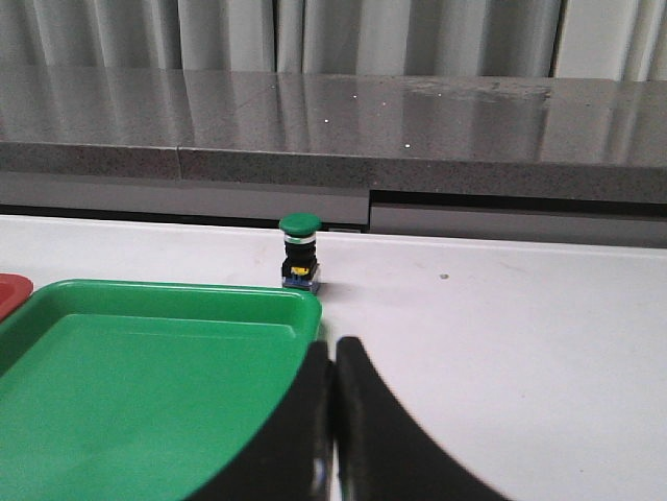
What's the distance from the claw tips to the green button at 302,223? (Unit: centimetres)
34.3 centimetres
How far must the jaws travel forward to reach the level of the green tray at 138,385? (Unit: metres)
0.217 metres
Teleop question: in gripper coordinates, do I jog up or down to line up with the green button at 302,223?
down
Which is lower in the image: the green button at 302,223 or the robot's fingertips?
the robot's fingertips
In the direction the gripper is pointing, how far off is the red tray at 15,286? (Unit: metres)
0.302 metres
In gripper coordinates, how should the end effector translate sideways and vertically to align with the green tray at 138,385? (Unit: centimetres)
14.3 centimetres to the left, then 16.1 centimetres down
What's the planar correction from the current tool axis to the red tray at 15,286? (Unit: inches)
10.7 inches to the left, then 4.8 inches down
